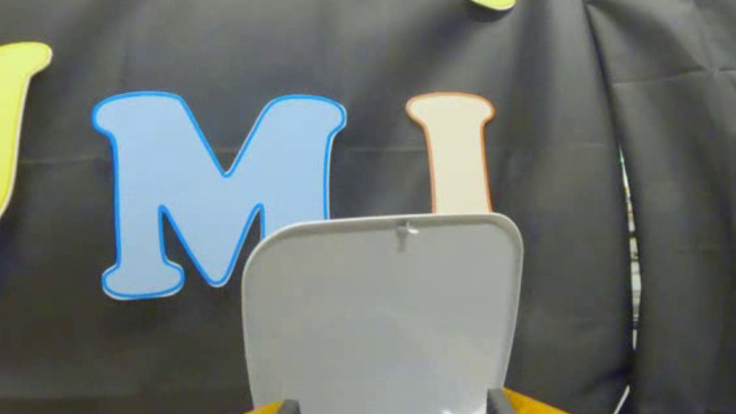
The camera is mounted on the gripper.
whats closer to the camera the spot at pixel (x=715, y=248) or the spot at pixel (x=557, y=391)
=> spot at pixel (x=715, y=248)
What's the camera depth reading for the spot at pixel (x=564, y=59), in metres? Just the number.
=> 0.659
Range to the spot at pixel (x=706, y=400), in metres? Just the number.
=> 0.438
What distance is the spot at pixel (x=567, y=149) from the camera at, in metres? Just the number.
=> 0.650
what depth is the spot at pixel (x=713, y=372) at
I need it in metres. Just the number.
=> 0.445
